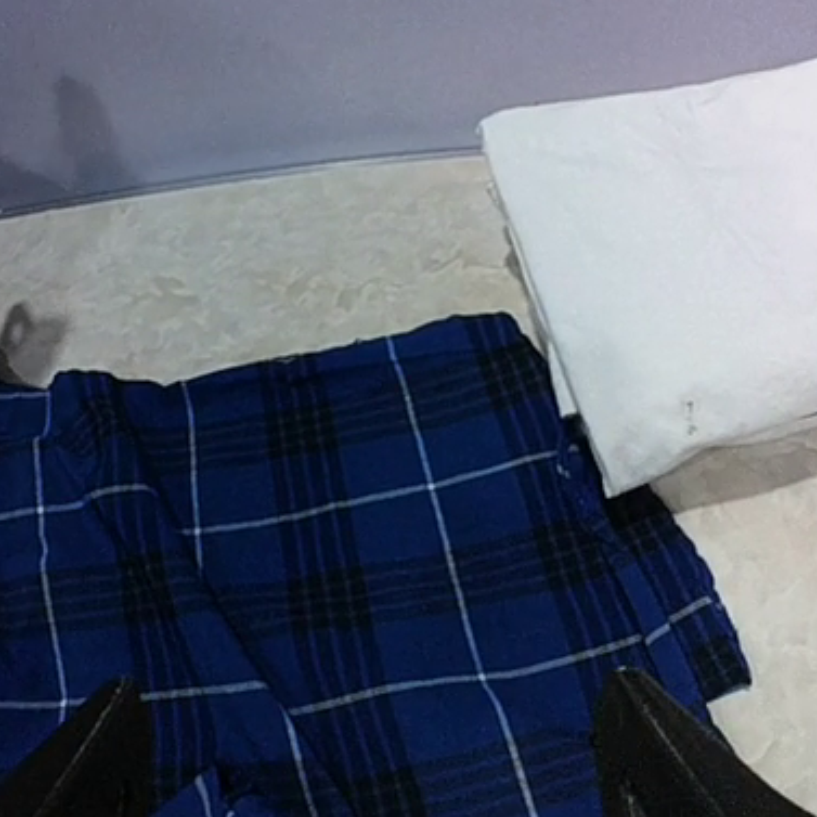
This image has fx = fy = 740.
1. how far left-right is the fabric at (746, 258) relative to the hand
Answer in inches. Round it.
right 8
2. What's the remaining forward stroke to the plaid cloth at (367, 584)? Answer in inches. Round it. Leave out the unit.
8
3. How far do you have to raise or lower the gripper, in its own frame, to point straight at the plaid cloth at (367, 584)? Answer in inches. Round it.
down 6
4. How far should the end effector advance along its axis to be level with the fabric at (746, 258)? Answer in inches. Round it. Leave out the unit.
10
